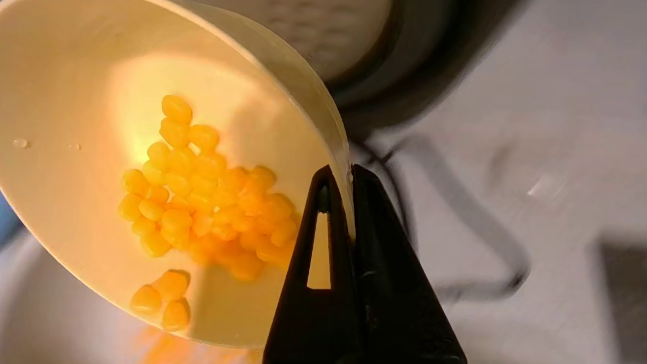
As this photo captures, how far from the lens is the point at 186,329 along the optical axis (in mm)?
180

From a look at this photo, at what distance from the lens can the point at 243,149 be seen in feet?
0.611

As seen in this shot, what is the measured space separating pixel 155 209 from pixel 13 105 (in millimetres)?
76

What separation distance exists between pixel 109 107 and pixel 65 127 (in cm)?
2.2

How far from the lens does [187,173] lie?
0.188 m

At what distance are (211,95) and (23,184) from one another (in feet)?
0.307

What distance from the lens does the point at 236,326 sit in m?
0.181

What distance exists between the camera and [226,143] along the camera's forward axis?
0.187 m

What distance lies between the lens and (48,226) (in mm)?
171

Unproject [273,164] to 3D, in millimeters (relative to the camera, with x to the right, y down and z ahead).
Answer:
(-25, -9, 185)

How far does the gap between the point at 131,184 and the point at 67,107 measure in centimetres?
4.8

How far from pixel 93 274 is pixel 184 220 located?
0.169ft

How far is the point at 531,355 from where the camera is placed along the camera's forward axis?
34.0cm

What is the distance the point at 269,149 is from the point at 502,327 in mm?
293

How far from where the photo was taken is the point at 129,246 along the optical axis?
0.642 ft

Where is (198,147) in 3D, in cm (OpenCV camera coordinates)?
(-6.4, -1.7, 18.8)

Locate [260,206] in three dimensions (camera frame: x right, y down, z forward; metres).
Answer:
(-0.031, 0.012, 0.182)

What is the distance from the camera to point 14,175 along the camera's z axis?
0.158 metres
